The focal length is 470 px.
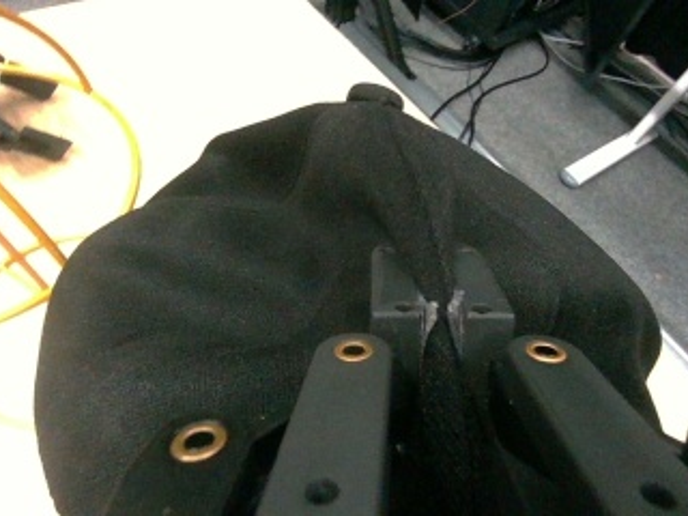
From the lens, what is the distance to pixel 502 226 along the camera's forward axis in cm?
15.4

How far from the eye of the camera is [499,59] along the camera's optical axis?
168.9 cm

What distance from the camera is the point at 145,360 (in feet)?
0.36

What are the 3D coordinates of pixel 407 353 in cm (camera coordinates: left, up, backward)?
(-1.1, -1.7, -8.3)

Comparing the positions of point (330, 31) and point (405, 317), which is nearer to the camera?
point (405, 317)

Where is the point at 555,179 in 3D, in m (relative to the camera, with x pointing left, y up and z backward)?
(-0.661, 0.245, -1.414)

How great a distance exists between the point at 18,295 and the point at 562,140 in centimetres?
155.7

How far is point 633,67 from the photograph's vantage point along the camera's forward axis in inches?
67.72

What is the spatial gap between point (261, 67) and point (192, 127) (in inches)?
4.95

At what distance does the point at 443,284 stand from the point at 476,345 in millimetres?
16

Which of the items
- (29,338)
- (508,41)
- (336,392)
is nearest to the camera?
(336,392)

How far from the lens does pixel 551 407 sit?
6.0 centimetres

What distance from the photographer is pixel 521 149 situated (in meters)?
1.46

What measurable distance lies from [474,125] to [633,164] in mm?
562

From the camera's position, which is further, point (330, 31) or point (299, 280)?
point (330, 31)

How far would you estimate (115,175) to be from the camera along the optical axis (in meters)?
0.45

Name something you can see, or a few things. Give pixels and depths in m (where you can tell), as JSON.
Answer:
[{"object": "gold wire stand", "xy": [16, 207]}, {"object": "black cap", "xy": [276, 291], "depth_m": 0.146}]

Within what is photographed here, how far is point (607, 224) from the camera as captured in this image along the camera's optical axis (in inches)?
52.82
